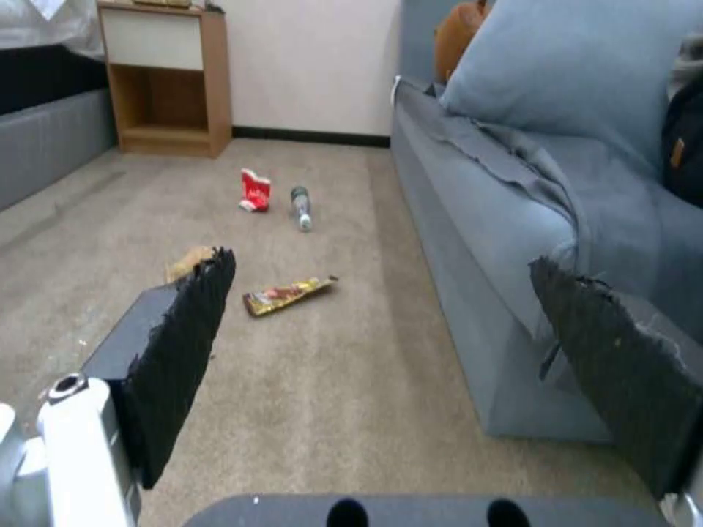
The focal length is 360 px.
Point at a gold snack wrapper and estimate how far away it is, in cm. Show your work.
Position in the image: (262, 302)
Opposite edges: (246, 306), (329, 286)
Span in pixels = √((329 − 246)² + (306 − 286)²) = 85 px
True span ≈ 20.4 cm
Depth = focal length × true span ÷ span in pixels = 360 × 20.4 ÷ 85 = 86.4 cm
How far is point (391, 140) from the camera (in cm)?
176.7
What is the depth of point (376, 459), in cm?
54.1
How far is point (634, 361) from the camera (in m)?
0.080
